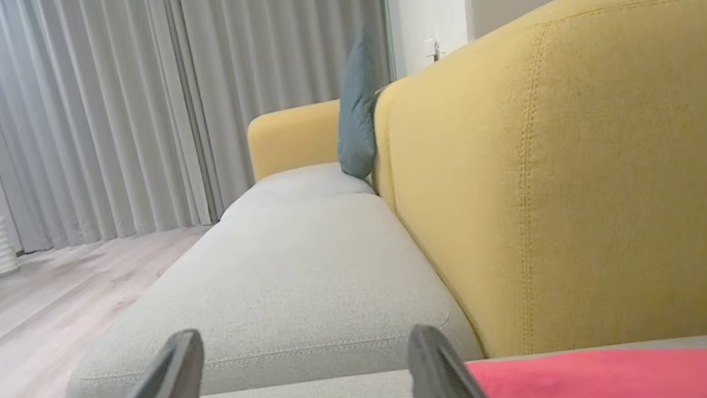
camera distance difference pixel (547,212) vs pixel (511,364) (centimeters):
27.5
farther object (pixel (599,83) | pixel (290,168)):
pixel (290,168)
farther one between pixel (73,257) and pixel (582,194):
pixel (73,257)
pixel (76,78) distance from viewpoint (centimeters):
366.5
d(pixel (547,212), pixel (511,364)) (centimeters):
30.5
